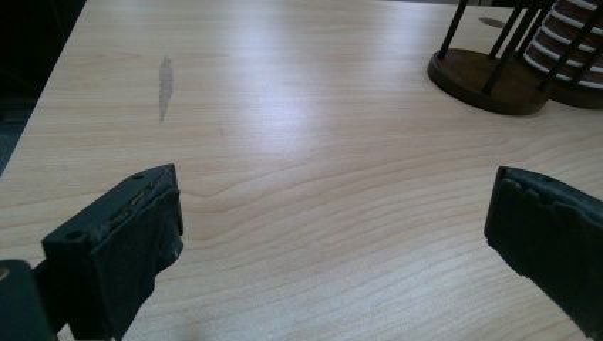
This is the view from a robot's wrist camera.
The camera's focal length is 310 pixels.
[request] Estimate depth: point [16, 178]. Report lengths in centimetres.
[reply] Roughly 14.7 centimetres.
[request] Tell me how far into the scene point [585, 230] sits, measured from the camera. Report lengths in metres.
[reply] 0.061 metres from the camera.
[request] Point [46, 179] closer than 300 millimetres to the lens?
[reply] Yes.
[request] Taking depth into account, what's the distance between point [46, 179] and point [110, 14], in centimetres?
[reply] Around 22.8 centimetres, point to point.
